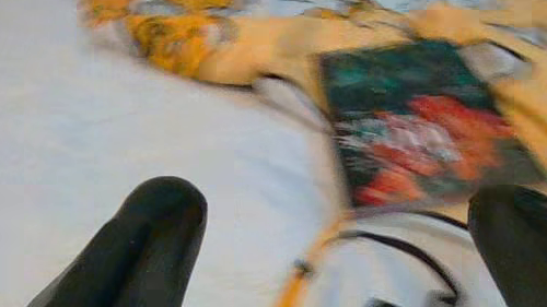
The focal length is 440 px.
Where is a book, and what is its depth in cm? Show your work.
Pixel: (421, 133)
Opposite edges: (334, 139), (495, 106)
Apparent size = sqrt((495 - 334)^2 + (139 - 106)^2) = 164 px
Real size ≈ 13.5 cm
Distance = focal length * real size / apparent size = 440 * 13.5 / 164 = 36.2 cm
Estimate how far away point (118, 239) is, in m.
0.072
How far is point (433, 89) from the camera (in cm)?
37.7
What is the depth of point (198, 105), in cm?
42.0
